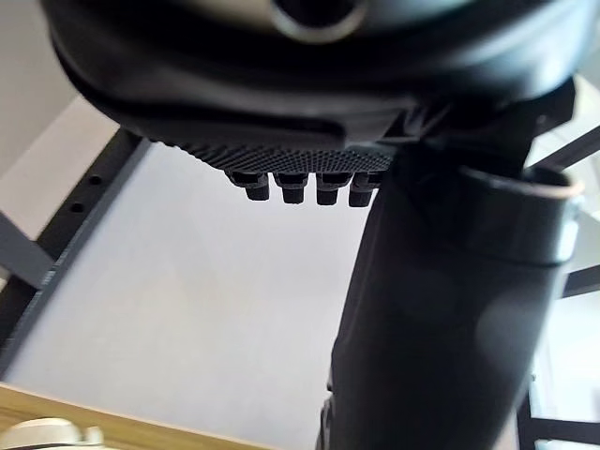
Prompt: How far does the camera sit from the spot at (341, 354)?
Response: 2.6 in

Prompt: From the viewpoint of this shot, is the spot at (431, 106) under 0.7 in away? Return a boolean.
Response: false

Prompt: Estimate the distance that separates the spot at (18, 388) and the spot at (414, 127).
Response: 10.5 in

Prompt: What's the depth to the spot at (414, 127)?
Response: 1.9 in

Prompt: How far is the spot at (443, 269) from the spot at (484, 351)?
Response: 0.6 in

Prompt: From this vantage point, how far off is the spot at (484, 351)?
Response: 2.0 in

